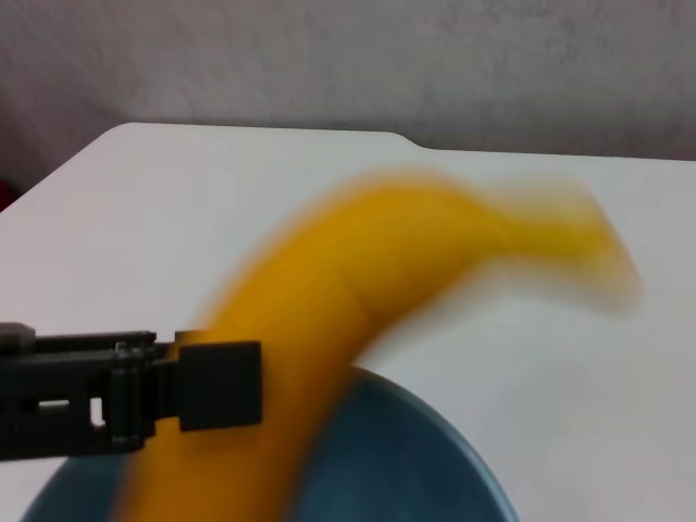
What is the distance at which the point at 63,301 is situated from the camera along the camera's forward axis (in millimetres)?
559

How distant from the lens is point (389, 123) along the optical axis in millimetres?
632

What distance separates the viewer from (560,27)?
489 millimetres

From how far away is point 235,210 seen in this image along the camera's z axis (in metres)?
0.600

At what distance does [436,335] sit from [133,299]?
0.859ft

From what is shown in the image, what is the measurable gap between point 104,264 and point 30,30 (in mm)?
381

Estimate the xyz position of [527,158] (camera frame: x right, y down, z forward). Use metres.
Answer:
(0.139, -0.084, 0.533)

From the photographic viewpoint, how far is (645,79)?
1.598 feet

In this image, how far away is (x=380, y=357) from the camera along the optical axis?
1.338 feet

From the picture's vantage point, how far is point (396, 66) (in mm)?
581

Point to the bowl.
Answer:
(392, 469)

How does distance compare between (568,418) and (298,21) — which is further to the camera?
(298,21)

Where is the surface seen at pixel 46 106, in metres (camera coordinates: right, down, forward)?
(-0.416, -0.211, 0.894)

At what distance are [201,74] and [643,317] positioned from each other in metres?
0.522

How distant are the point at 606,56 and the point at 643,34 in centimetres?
3.0

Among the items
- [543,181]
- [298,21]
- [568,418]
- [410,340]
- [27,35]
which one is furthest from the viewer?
[27,35]

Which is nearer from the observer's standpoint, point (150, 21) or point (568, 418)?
point (568, 418)

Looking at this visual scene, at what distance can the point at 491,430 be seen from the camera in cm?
34.5
